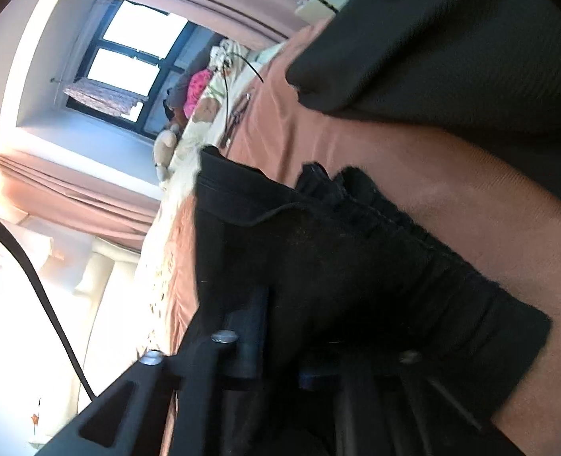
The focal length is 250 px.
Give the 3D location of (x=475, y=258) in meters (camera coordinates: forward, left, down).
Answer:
(0.082, -0.084, 0.013)

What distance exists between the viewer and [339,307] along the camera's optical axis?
0.301ft

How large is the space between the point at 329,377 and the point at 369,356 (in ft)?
0.044

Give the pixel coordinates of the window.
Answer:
(131,51)

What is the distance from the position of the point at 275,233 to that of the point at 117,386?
3.41 inches

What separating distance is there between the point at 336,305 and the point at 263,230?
0.045 m

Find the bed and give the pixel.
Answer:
(461, 206)

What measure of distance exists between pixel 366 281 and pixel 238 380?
62 millimetres

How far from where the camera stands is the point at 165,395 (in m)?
0.055

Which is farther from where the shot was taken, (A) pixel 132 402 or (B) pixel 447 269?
(B) pixel 447 269

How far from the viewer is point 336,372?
0.063m

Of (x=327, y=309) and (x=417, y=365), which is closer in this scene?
(x=417, y=365)

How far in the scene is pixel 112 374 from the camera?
815 mm

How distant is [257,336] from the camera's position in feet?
0.251

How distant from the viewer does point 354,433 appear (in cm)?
4.1

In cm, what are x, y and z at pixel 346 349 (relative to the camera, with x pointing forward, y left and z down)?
(7.0, -2.1, 3.8)

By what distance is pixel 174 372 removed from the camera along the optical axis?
0.062 m

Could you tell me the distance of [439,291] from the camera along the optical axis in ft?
0.288
